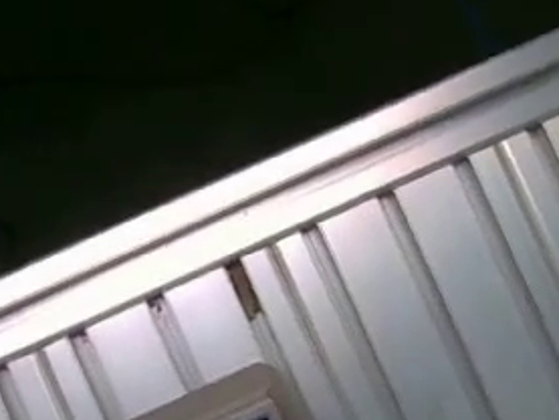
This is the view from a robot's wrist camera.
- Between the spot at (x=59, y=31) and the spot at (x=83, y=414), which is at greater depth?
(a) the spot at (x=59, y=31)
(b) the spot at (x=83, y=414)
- (a)
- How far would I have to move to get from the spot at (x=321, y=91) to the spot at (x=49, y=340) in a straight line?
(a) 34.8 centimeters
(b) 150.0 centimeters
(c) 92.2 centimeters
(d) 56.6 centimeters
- (c)
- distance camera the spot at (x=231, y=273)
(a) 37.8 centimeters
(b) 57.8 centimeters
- (a)
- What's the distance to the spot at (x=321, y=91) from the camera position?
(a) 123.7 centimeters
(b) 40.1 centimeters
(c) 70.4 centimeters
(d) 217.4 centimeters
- (a)
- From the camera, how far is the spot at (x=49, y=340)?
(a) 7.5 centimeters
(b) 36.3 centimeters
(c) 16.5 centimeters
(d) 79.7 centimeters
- (b)
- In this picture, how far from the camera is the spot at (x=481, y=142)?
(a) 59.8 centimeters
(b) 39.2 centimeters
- (b)
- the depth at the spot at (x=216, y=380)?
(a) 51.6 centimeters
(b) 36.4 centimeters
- (b)
